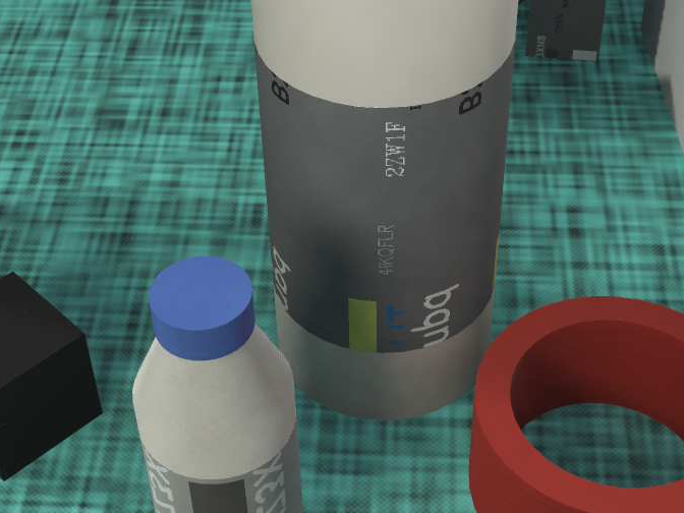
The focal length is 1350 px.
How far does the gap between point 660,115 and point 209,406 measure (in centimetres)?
35.1

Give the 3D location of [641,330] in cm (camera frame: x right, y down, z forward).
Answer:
(11.1, 2.7, 50.1)

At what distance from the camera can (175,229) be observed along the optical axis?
0.612m

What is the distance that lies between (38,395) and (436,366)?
15.0cm

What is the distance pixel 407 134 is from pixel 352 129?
18mm

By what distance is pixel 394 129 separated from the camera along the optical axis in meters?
0.429

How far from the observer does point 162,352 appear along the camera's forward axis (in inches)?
15.62

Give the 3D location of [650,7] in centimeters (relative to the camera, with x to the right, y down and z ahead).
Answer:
(15.8, -12.7, 69.3)

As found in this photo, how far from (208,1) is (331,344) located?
30.3cm

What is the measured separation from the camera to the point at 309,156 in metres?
0.447

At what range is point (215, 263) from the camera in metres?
0.398

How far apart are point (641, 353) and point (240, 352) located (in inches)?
7.21

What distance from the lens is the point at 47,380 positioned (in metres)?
0.501

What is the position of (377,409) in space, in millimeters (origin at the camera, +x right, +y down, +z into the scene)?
(14, 60, 526)

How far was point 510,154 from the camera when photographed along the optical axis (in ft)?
2.117

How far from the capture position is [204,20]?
28.79 inches

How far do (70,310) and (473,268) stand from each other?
0.186m

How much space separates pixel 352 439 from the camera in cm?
52.4
